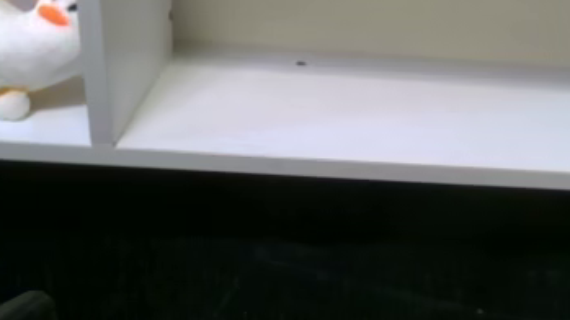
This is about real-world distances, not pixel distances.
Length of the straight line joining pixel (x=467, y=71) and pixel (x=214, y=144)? I'd say 269 millimeters.
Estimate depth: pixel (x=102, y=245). About 401 millimeters from the camera.
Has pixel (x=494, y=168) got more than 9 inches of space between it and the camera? yes
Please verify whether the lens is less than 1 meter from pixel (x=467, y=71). yes
